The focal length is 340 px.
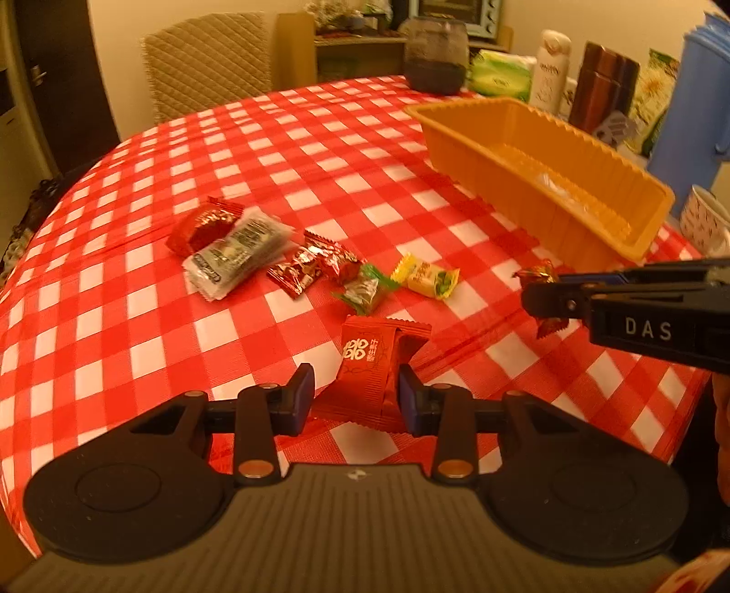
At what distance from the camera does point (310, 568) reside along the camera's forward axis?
36 millimetres

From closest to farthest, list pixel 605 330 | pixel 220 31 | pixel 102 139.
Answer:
pixel 605 330
pixel 220 31
pixel 102 139

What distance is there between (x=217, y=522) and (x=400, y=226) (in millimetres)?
268

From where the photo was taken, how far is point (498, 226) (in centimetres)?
29.1

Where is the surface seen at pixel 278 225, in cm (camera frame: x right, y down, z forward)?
(-6.0, -4.9, 26.1)

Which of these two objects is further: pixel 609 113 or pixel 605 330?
pixel 609 113

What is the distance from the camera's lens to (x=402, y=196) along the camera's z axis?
0.317 meters

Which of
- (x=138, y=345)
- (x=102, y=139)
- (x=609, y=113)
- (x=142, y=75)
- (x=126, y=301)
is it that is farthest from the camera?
(x=102, y=139)

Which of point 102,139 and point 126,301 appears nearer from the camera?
point 126,301

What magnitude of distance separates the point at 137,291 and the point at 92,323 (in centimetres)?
4.9

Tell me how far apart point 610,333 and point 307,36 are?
114.7 cm

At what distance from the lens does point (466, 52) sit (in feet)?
1.678

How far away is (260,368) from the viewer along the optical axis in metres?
0.197

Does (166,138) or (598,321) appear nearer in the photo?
(598,321)

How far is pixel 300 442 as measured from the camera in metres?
0.167

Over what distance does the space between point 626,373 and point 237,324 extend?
11.13 inches

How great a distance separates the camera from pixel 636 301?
0.087 metres

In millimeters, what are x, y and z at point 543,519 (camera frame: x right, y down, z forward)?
(32, 39, 41)

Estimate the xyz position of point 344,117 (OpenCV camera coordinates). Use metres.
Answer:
(-0.017, -0.251, 0.459)

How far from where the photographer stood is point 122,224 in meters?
0.299

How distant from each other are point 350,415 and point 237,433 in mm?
75

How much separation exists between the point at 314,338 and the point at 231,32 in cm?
114.2

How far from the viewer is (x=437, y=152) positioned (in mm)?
327
